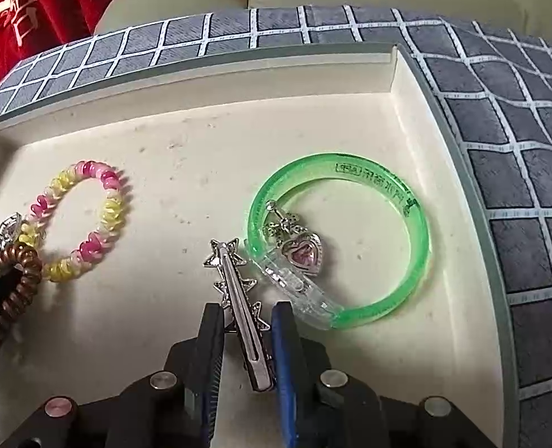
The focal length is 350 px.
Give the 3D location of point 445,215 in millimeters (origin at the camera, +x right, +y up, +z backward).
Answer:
(72, 4, -135)

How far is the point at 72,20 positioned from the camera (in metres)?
0.54

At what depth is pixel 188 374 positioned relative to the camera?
0.265ft

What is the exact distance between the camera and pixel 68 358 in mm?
127

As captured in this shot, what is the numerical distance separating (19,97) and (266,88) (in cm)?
24.3

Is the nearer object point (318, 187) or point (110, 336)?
point (110, 336)

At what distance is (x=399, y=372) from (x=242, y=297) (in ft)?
0.22

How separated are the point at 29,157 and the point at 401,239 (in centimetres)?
23.8

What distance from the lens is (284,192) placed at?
0.15 meters

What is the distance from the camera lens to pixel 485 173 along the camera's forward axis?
158 mm

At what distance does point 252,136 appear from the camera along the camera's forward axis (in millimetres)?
177

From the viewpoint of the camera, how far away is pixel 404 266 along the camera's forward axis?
0.452ft

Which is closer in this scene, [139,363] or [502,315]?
[502,315]

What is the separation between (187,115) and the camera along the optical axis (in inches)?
7.47

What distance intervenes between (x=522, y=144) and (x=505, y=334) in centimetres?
13.0

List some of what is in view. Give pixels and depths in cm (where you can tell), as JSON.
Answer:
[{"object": "translucent green bangle", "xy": [414, 250]}, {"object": "silver star hairclip", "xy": [240, 294], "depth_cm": 13.0}, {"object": "heart pendant", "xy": [305, 252], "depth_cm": 13.9}]

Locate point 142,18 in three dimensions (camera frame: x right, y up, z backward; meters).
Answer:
(-0.189, 0.306, -0.415)

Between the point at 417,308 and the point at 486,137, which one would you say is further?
the point at 486,137
